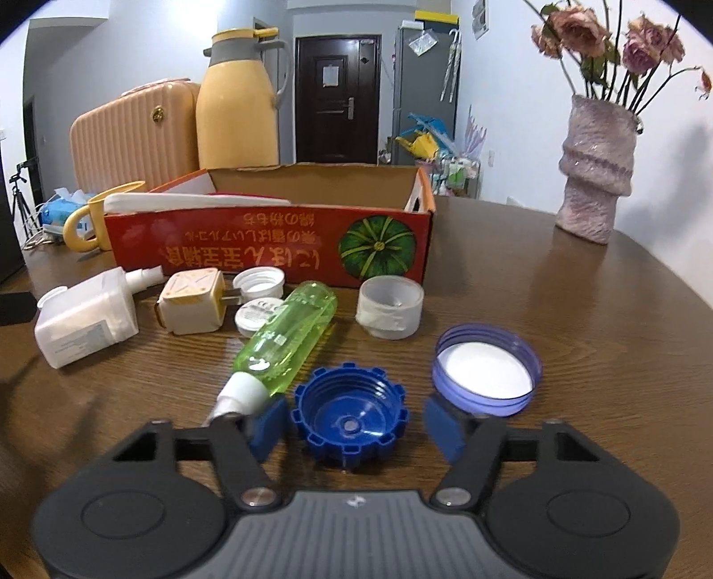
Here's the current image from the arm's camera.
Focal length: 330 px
[request] At which pixel can you see a cream plug adapter, and how far away, in millimeters?
[reply] (192, 303), 209 millimetres
[request] If you measured from the camera, would the pale purple lid or pixel (313, 42) be closer? Use a full sentence.
[reply] Out of the pale purple lid and pixel (313, 42), closest to the camera is the pale purple lid.
[request] Pixel (447, 492) is it farther from camera than the frosted cup? Answer yes or no.
[reply] no
[request] Does this frame include the dark blue toothed cap? Answer yes or no.
[reply] yes
[request] Am I right that pixel (605, 208) is closer to the camera than pixel (407, 155), or not? Answer yes or no.
[reply] yes
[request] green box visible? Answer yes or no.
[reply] no
